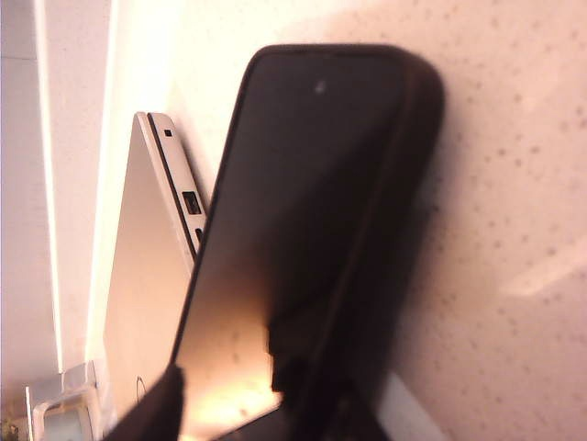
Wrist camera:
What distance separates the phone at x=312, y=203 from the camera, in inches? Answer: 4 in
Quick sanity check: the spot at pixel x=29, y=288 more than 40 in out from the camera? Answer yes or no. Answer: No
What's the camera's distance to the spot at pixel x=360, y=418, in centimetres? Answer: 8 cm
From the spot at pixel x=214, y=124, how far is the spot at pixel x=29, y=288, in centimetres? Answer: 61 cm
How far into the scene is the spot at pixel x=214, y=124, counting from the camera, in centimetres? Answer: 18 cm
